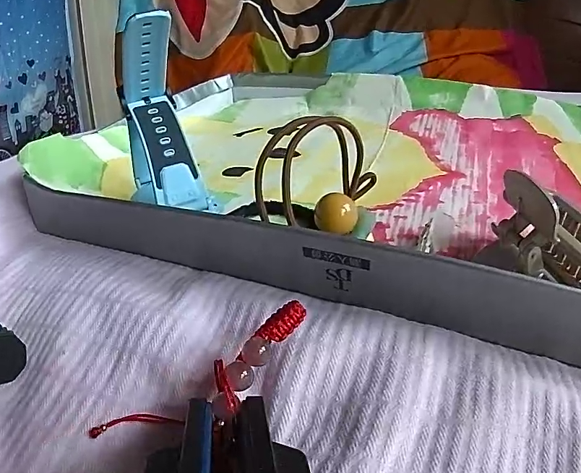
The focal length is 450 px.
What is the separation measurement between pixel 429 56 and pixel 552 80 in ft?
1.725

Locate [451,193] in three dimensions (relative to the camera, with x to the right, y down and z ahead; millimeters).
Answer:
(93, -26, 244)

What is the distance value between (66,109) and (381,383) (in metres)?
1.232

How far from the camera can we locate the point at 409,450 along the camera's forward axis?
0.335 ft

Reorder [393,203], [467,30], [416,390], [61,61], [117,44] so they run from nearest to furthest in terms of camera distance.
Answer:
1. [416,390]
2. [393,203]
3. [61,61]
4. [467,30]
5. [117,44]

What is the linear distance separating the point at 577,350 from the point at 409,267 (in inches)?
2.62

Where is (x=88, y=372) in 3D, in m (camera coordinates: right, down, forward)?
(-0.065, 0.044, 0.128)

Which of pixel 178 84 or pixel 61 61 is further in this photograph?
pixel 178 84

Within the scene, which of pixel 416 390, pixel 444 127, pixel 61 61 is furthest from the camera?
pixel 61 61

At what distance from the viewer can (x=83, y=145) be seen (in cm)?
25.9

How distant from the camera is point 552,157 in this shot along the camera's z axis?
27.5 centimetres

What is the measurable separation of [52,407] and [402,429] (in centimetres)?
10.6

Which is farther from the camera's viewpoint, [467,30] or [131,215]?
[467,30]

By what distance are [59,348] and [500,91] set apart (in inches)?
13.76

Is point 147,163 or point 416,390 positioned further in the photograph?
point 147,163

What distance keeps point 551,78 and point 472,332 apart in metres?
1.536

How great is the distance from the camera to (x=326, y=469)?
0.326 feet

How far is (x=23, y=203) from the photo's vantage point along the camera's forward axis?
9.12 inches

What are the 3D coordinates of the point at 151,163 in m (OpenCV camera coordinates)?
(-0.059, -0.033, 0.184)

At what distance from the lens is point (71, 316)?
15.0cm

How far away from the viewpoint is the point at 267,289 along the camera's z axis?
165 millimetres

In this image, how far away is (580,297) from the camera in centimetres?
11.5

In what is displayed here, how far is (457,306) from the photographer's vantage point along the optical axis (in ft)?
0.448
